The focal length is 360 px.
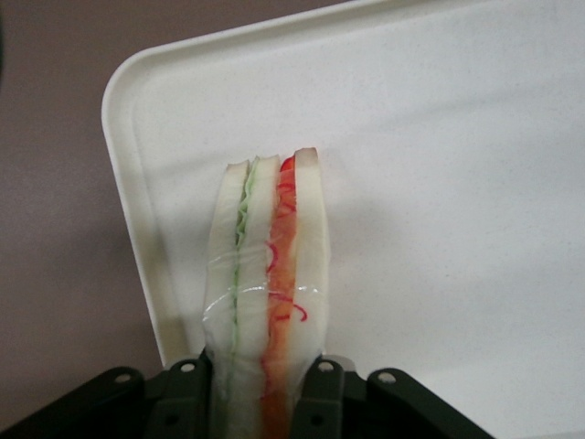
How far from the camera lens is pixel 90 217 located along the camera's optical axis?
7.95 inches

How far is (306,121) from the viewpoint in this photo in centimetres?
18.6

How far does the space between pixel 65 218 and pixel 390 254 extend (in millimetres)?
186

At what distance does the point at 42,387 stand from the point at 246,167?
19.2 cm

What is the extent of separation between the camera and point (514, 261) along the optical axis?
190mm

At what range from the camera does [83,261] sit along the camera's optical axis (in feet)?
0.674

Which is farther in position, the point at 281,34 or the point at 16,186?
the point at 16,186

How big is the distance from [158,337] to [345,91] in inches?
6.62

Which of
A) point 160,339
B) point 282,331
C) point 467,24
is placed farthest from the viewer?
point 160,339

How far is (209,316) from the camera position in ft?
0.412

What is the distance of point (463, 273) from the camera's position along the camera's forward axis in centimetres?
19.3

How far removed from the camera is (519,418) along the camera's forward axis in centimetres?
20.1

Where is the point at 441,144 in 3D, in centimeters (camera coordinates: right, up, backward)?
(7.6, 4.2, -18.4)

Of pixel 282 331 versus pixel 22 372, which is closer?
pixel 282 331

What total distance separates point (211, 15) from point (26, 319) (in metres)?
0.206

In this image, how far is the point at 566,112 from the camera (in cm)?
18.0

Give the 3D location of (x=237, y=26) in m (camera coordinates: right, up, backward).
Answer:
(-0.030, 0.103, -0.184)

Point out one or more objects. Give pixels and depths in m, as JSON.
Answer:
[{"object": "sandwich", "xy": [268, 274], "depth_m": 0.127}]
